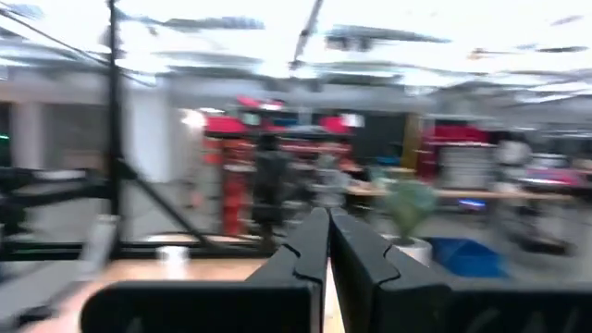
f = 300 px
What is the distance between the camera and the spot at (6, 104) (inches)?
approximately 147.8in

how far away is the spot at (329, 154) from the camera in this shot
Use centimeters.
approximately 241.1cm

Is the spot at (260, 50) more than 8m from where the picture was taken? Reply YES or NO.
NO

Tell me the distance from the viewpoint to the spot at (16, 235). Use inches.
approximately 27.3in

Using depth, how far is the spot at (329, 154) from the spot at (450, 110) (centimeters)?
approximately 328.9cm

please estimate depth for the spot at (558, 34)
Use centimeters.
approximately 378.6cm

